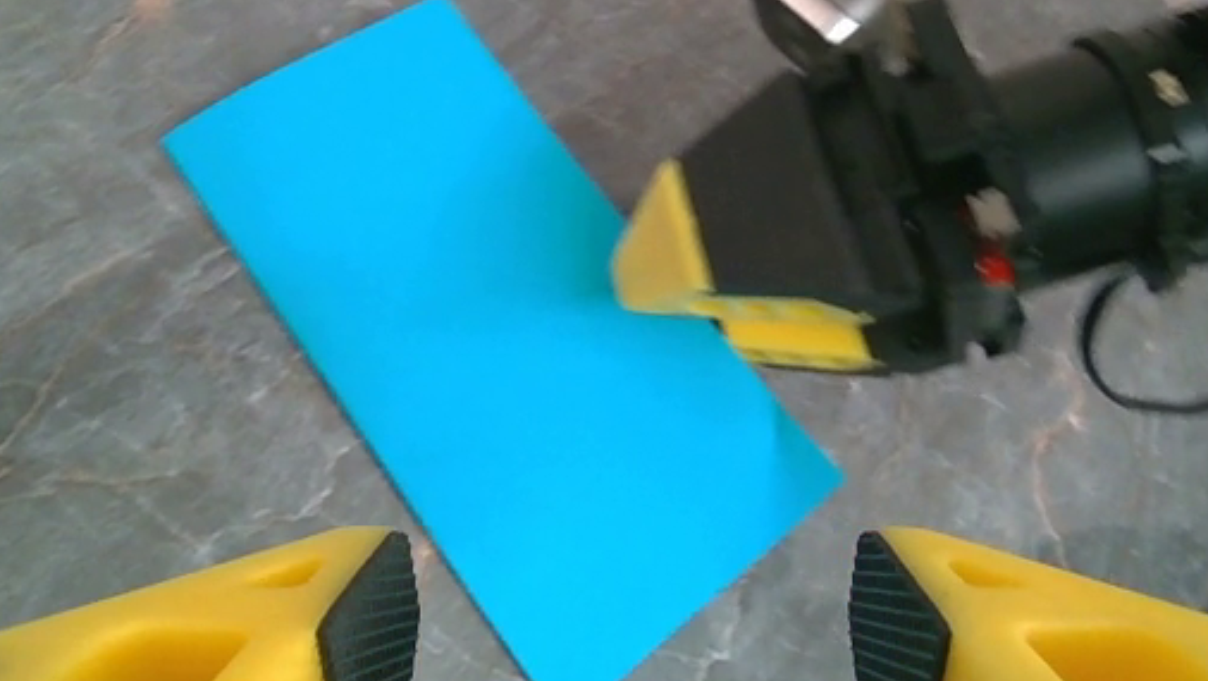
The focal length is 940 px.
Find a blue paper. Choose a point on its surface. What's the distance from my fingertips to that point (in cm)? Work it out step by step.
Where the fingertips would meet: at (633, 570), depth ≈ 9.4 cm
Blue paper: at (588, 452), depth ≈ 26.7 cm
Forward = object depth - fingertip depth = 26.7 - 9.4 = 17.3 cm
Right of the fingertips ≈ -1.0 cm
Down from the fingertips ≈ 3.1 cm
Total distance = sqrt(forward^2 + right^2 + down^2) = sqrt(17.3^2 + (-1.0)^2 + 3.1^2) = 17.6 cm
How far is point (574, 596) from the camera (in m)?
0.248
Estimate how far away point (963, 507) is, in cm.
32.0
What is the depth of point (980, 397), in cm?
34.9
